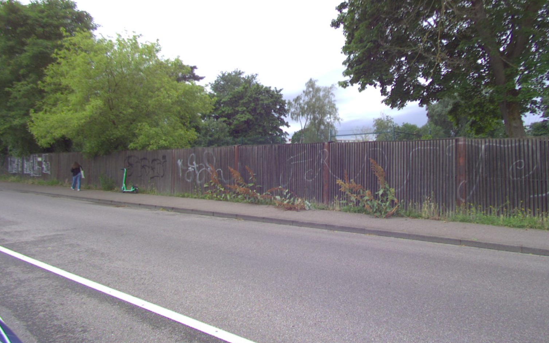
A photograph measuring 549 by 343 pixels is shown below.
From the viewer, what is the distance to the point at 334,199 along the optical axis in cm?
1134

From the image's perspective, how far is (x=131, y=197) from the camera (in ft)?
53.2

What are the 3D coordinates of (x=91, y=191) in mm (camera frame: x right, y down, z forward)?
(-9604, 993, 19821)

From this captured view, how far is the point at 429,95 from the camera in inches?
675

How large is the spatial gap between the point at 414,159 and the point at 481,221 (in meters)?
2.26

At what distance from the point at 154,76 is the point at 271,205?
43.2ft

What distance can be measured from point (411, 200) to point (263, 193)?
534cm

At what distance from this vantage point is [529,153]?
8.01 metres

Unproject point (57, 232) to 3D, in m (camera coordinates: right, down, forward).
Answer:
(-4.81, 1.30, 8.44)

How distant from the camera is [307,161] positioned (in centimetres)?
1196

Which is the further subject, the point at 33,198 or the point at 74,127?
the point at 33,198

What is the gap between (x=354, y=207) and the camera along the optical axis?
10851mm

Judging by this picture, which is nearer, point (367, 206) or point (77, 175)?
point (367, 206)

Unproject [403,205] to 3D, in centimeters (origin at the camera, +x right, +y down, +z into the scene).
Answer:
(338, 88, 948)

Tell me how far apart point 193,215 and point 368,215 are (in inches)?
207

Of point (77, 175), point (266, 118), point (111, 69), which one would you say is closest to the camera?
point (111, 69)

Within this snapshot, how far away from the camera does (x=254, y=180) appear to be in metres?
13.0

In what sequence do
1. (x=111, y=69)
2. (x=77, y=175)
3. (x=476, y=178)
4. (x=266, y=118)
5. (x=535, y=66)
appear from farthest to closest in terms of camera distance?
1. (x=266, y=118)
2. (x=77, y=175)
3. (x=111, y=69)
4. (x=535, y=66)
5. (x=476, y=178)

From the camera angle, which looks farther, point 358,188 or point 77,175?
point 77,175

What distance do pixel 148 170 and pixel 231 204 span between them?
22.2 feet

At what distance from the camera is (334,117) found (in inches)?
3076

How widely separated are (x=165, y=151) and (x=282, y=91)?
54.8 m

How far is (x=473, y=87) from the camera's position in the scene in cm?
1532
